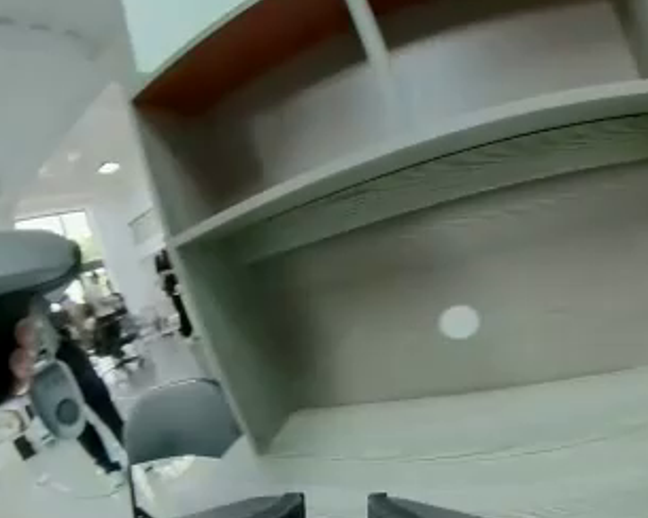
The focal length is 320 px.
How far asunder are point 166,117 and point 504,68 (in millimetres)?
457

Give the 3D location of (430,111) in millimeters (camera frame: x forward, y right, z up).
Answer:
(400, 133, 194)

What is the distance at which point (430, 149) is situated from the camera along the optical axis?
12.74 inches

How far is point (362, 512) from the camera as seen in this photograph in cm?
26.1

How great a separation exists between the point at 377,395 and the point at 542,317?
28.2 centimetres

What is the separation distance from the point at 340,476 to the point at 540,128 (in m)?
0.468

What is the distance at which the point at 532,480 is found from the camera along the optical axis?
8.95 inches

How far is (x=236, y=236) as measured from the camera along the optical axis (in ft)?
1.666

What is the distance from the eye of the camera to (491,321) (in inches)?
16.04

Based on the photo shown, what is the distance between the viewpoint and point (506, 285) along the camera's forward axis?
1.292ft

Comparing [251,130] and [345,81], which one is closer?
[345,81]

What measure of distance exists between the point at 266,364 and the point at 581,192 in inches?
20.36

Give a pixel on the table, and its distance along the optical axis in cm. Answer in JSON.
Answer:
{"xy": [544, 419], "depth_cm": 30.7}

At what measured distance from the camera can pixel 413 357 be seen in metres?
0.457

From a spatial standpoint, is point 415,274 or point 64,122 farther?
point 64,122

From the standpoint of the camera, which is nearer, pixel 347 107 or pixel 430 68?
pixel 430 68

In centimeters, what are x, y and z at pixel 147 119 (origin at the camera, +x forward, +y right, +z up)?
(41.7, -24.1, 20.2)

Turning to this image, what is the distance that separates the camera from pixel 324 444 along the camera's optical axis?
0.410 meters
